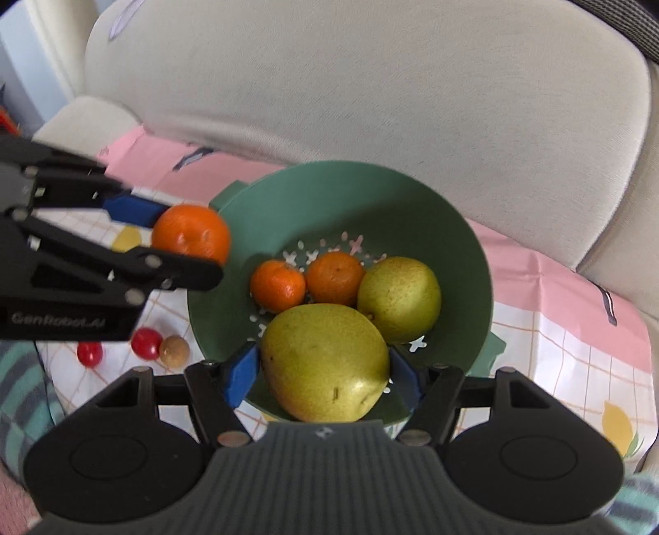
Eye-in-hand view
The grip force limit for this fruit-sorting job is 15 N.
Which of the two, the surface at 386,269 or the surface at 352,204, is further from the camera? the surface at 352,204
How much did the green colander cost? Can't tell from the photo.
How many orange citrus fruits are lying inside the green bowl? There are two orange citrus fruits in the bowl.
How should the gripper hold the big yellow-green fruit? Gently, to avoid bruising it.
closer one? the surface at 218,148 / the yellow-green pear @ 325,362 the yellow-green pear @ 325,362
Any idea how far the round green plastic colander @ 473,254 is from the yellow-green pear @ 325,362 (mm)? 137 mm
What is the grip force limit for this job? 15 N.
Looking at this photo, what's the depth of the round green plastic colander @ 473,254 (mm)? 195 mm
